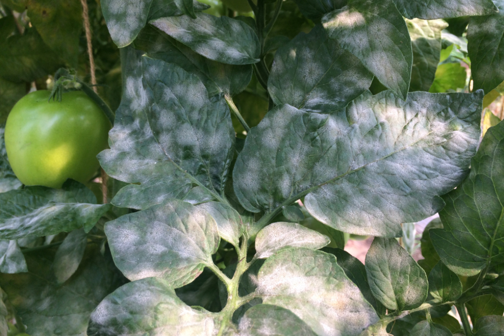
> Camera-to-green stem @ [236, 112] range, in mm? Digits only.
314
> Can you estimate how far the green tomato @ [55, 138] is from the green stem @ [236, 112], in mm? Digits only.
131
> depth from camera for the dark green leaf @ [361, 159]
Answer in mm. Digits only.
272
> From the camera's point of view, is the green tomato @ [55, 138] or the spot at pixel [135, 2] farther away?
green tomato @ [55, 138]
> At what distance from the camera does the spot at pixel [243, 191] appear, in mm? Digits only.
281
